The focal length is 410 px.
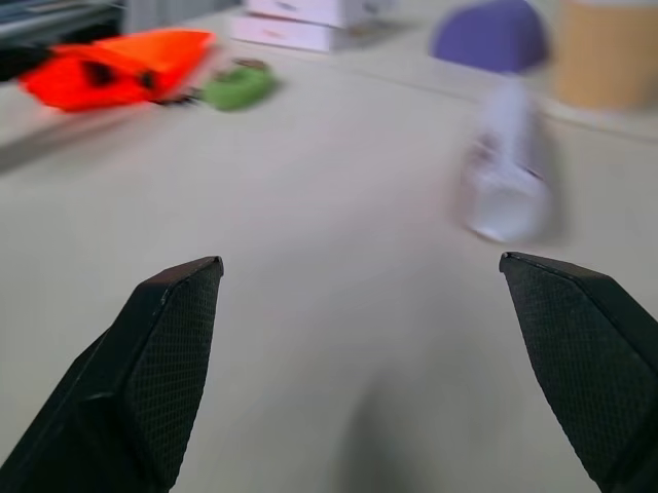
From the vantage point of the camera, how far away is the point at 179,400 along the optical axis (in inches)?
2.75

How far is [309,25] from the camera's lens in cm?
46.0

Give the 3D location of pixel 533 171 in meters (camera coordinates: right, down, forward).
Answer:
(0.094, -0.033, 0.182)

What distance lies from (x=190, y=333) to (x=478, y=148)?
0.572ft

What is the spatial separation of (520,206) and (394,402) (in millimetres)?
110

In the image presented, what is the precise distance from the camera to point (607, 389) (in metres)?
0.064

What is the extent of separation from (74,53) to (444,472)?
0.420 metres

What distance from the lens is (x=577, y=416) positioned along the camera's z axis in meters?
0.071

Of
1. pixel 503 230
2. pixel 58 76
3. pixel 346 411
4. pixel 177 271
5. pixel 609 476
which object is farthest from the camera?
pixel 58 76

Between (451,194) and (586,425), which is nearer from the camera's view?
(586,425)

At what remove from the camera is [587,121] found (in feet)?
0.880

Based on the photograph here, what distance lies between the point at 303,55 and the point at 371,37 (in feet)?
0.308

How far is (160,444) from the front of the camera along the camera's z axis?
6.3 cm

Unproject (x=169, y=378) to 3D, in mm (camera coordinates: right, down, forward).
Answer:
(-26, 22, 67)

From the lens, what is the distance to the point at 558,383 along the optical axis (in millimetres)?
76

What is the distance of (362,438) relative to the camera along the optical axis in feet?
0.404

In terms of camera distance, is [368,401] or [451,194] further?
[451,194]

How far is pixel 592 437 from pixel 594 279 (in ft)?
0.089

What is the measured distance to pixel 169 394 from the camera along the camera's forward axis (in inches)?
2.61

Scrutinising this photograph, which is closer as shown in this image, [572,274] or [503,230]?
[572,274]

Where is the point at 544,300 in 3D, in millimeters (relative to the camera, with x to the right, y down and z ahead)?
(45, 11, 82)

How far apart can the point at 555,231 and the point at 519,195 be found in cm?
2.8

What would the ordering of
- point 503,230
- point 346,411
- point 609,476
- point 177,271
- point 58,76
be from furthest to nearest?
point 58,76 → point 503,230 → point 346,411 → point 177,271 → point 609,476
